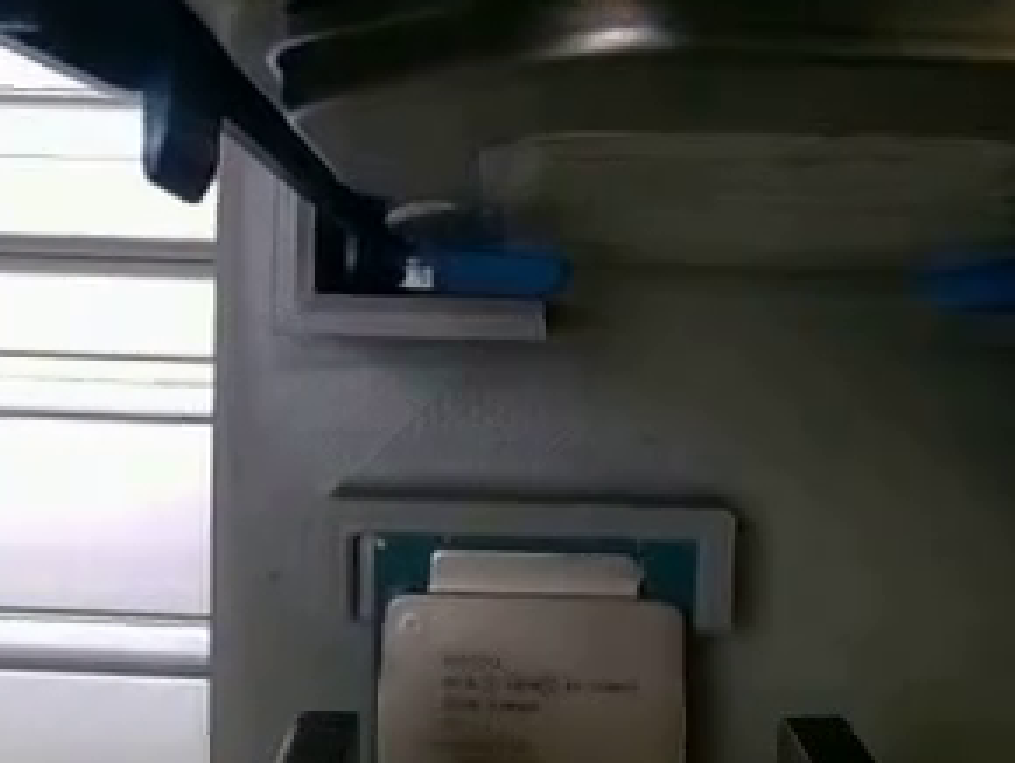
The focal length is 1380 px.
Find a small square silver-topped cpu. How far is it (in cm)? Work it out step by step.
Position in the image: (526, 708)
Endpoints: (379, 729), (684, 729)
Span in the image = 684 - 379 = 305 px
Actual span: about 4.1 cm
Distance = focal length * actual span / span in the image = 1380 * 4.1 / 305 = 18.6 cm
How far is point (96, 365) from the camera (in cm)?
20.8
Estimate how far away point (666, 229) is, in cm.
14.3
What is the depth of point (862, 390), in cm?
19.8
